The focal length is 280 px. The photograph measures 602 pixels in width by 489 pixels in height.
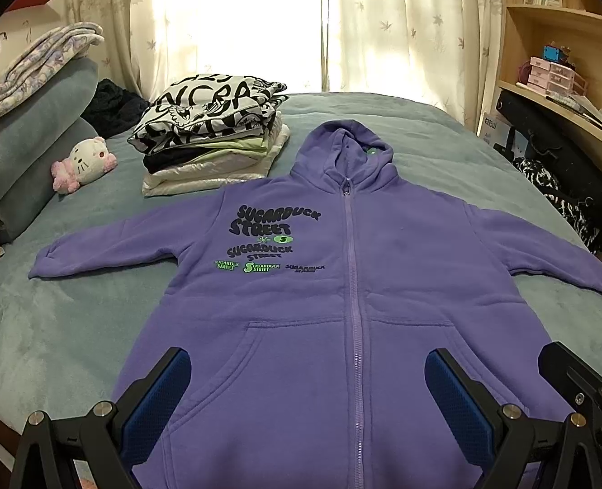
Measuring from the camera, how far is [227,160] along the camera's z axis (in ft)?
1.721

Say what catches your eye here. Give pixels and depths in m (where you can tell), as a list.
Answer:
- curtained window [234,24]
- bed [35,336]
- purple hoodie [306,327]: 0.284 m

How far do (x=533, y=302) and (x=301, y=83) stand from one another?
4.529 feet

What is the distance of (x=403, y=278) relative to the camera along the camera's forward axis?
0.344m

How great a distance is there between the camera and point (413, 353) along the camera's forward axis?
24.7 cm

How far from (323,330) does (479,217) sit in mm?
391

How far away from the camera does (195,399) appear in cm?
20.9

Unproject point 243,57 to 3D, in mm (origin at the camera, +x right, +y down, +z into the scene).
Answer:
(-290, -958, 1164)

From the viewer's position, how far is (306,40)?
43.75 inches

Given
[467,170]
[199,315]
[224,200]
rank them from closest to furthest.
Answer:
[199,315] < [224,200] < [467,170]

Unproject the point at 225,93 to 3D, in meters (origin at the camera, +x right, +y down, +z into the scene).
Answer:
(-0.176, -0.363, 0.578)

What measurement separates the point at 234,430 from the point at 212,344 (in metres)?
0.098

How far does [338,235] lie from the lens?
41.7cm

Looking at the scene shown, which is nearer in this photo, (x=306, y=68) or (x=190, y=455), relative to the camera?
(x=190, y=455)

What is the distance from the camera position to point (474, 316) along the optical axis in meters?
0.283

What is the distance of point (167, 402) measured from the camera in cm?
8.0

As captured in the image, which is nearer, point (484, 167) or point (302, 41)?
point (484, 167)

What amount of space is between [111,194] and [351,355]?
68.2 cm
